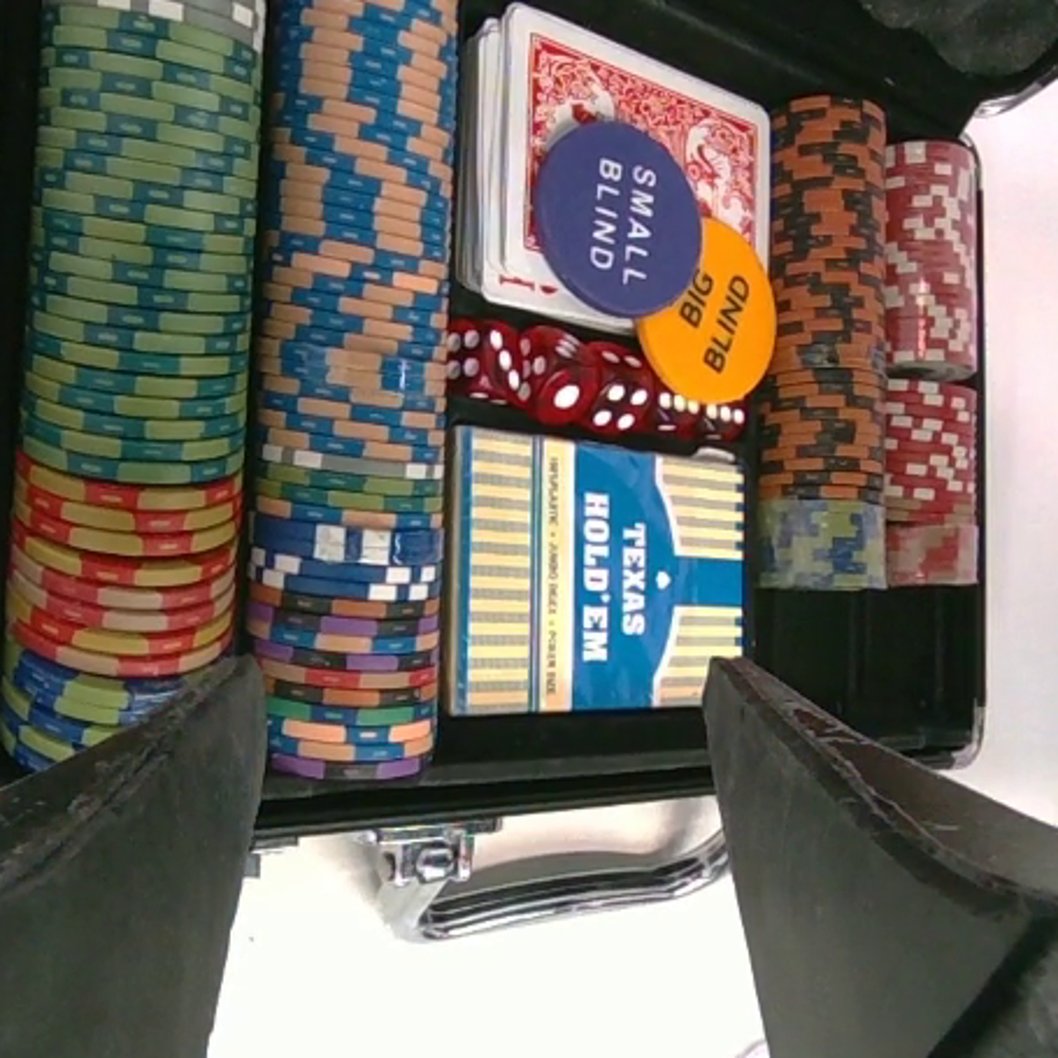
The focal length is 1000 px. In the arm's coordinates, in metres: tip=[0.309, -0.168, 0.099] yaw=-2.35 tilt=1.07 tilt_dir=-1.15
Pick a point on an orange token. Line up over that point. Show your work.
Orange token: at (712, 336)
Spot straight below the gripper: (343, 670)
Gap right in the image ≈ 0.109 m
Gap up in the image ≈ 0.085 m
Image right, in the arm's axes = (cos(yaw), sin(yaw)) = (cos(-2.35), sin(-2.35)) = (-0.703, -0.711)
Image up, in the arm's axes = (-sin(yaw), cos(yaw)) = (0.711, -0.703)
Move = gap right * image right + gap up * image up = 0.109 * (-0.703, -0.711) + 0.085 * (0.711, -0.703) = (-0.016, -0.137) m
New position = tip + move = (0.309, -0.168) + (-0.016, -0.137) = (0.293, -0.305) m
Distance to move = sqrt((-0.016)^2 + (-0.137)^2) = 0.138 m
Lined up already (within 0.02 m)? 0.138 >= 0.02, so no
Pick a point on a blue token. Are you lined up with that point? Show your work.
Blue token: at (617, 215)
Spot straight below the gripper: (343, 670)
Gap right in the image ≈ 0.075 m
Gap up in the image ≈ 0.109 m
Image right, in the arm's axes = (cos(yaw), sin(yaw)) = (cos(-2.35), sin(-2.35)) = (-0.703, -0.711)
Image up, in the arm's axes = (-sin(yaw), cos(yaw)) = (0.711, -0.703)
Move = gap right * image right + gap up * image up = 0.075 * (-0.703, -0.711) + 0.109 * (0.711, -0.703) = (0.025, -0.130) m
New position = tip + move = (0.309, -0.168) + (0.025, -0.130) = (0.334, -0.298) m
Distance to move = sqrt(0.025^2 + (-0.130)^2) = 0.132 m
Lined up (within 0.02 m)? 0.132 >= 0.02, so no
